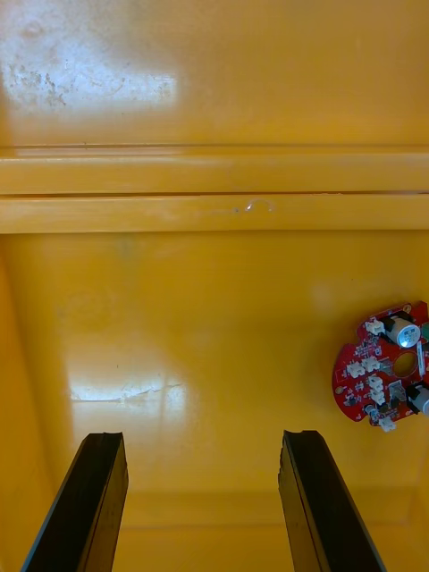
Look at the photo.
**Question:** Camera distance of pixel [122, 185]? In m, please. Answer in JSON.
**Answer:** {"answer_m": 0.143}

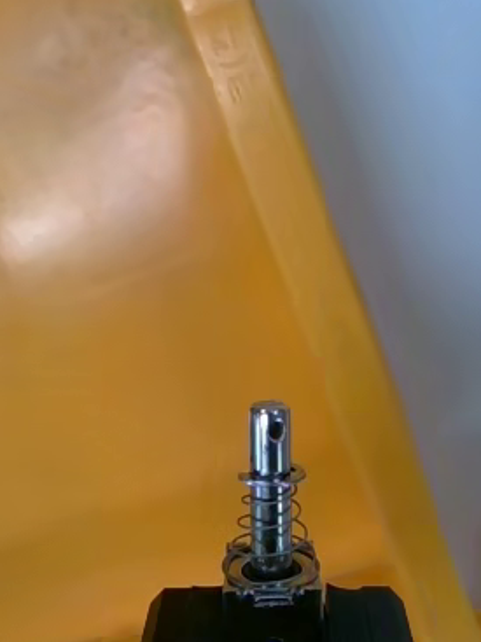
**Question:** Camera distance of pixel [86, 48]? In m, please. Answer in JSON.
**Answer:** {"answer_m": 0.228}

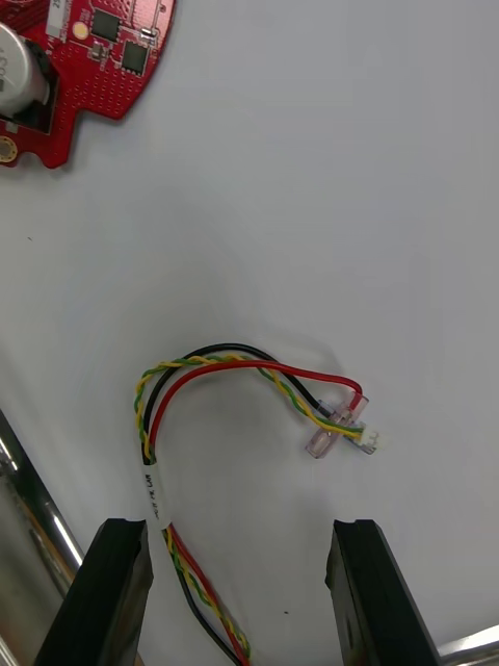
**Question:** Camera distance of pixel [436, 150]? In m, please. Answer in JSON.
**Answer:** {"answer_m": 0.108}

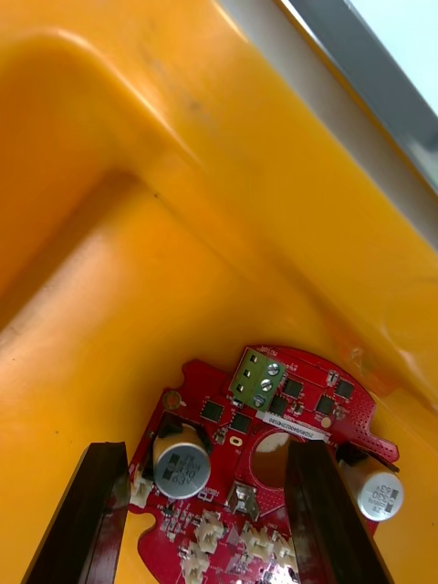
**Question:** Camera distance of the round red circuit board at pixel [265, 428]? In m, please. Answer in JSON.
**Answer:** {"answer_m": 0.118}

